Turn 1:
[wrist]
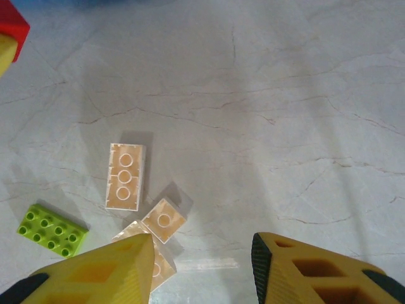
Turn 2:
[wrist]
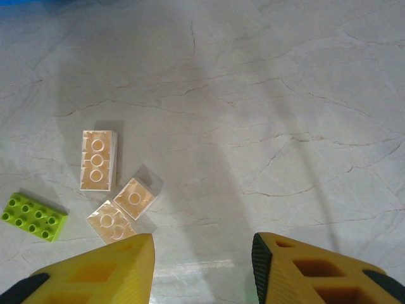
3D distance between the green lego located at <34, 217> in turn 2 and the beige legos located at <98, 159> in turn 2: 9.6cm
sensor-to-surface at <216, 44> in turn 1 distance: 26.6cm
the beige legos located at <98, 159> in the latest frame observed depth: 26.2cm
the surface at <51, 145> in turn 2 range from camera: 28.4cm
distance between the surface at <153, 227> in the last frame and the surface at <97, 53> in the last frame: 21.2cm
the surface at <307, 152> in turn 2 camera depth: 28.1cm
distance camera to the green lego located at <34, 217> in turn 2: 26.8cm
